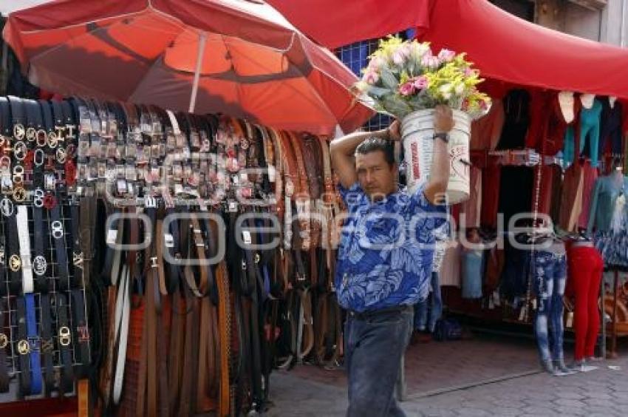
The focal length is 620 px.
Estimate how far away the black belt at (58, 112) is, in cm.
329.9
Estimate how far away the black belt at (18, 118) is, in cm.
318.9
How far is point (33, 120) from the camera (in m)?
3.205
